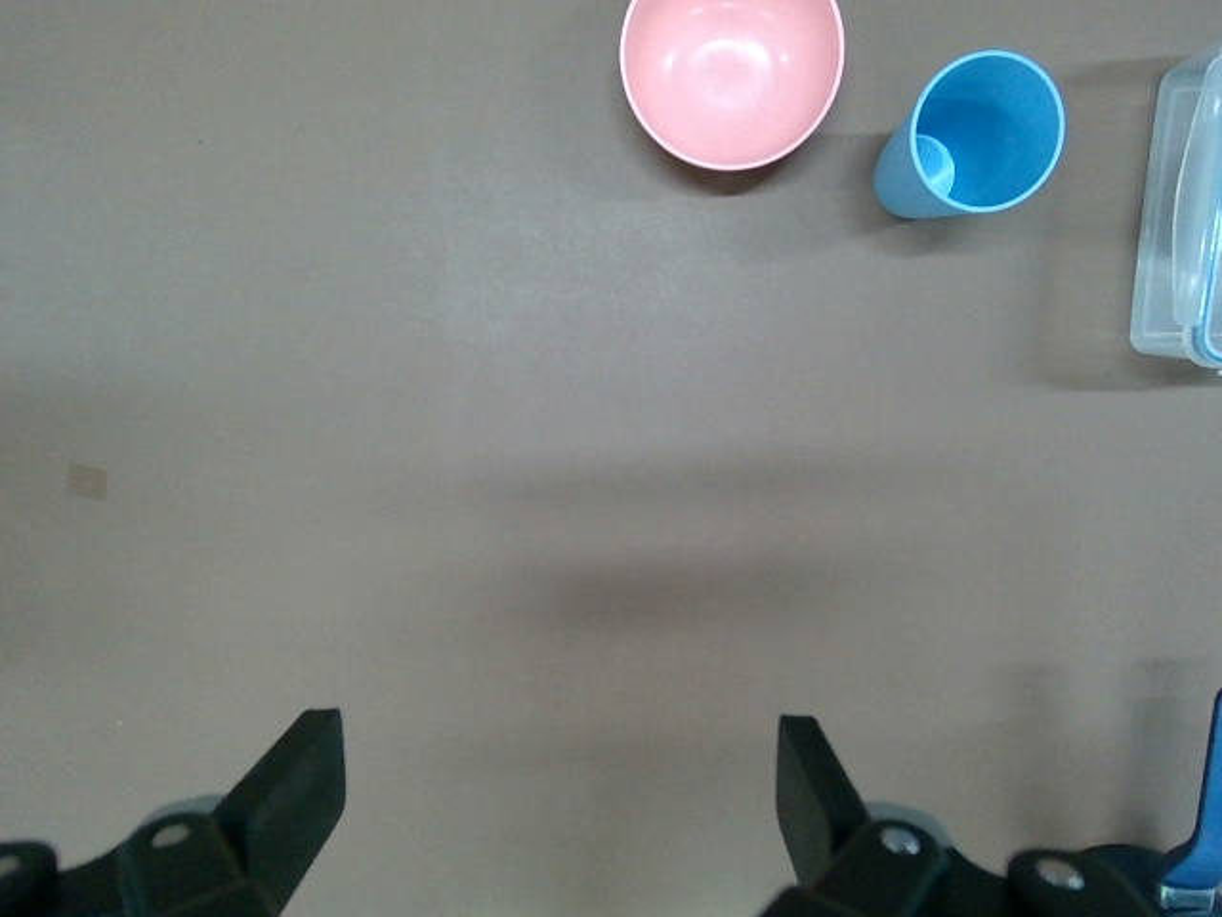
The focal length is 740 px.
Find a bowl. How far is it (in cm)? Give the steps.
Location: (732, 81)
Opposite edges: (623, 85), (839, 85)
Apparent size = 839 - 623 = 216 px
True size: about 13.0 cm
Depth = focal length * true size / apparent size = 740 * 13.0 / 216 = 44.5 cm
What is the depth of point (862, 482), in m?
0.534
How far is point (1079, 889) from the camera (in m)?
0.092
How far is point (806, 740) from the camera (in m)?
0.134
